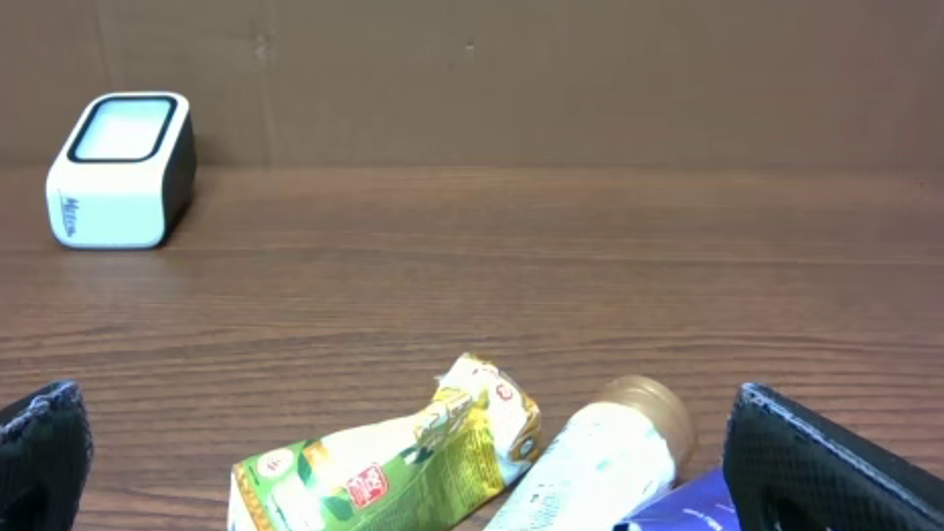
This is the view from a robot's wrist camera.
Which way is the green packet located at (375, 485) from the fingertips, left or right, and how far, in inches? Left: 0.4 inches.
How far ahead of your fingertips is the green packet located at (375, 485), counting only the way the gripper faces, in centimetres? ~10.8 centimetres.
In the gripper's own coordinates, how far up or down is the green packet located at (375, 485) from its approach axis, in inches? Down: 5.5 inches.
